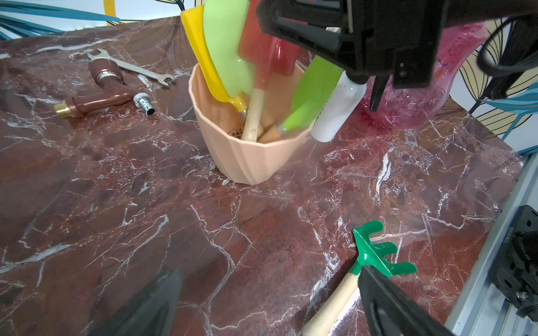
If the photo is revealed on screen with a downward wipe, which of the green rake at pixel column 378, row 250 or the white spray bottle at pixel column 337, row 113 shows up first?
the white spray bottle
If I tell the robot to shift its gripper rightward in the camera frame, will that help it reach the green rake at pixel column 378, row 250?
yes
